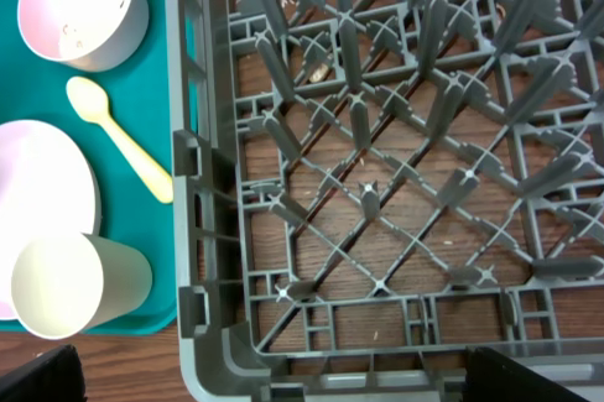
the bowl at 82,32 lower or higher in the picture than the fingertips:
higher
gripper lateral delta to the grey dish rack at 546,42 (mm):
right by 192
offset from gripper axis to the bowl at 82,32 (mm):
left by 185 and up by 77
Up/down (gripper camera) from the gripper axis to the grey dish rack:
up
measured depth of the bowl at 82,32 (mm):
382
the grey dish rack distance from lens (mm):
280
